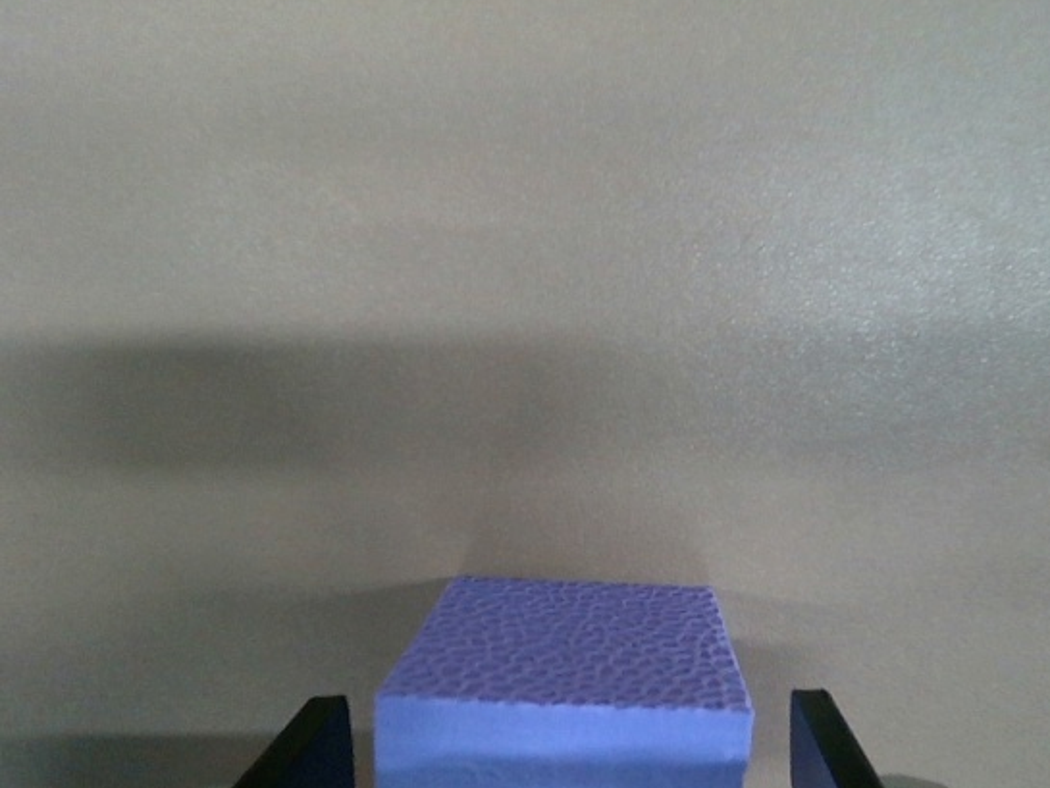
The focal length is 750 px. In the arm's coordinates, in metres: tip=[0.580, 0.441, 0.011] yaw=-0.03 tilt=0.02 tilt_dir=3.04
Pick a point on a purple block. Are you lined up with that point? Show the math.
Purple block: pixel (559, 729)
Where the gripper would land: (571, 706)
Offset right in the picture ≈ 0.001 m
Offset up in the picture ≈ 0.020 m (measured parallel to the ground, though from here the point appears below the landing spot)
Picture right, in the arm's axes = (cos(yaw), sin(yaw)) = (cos(-0.03), sin(-0.03)) = (1.000, -0.030)
Picture up, in the arm's axes = (-sin(yaw), cos(yaw)) = (0.030, 1.000)
Move = offset right × picture right + offset up × picture up = 0.001 × (1.000, -0.030) + 0.020 × (0.030, 1.000) = (0.002, 0.020) m
New position = tip + move = (0.580, 0.441) + (0.002, 0.020) = (0.582, 0.461) m
Distance to move = √(0.002² + 0.020²) = 0.02010 m
Lined up (within 0.02 m)? 0.02010 ≥ 0.02, so no
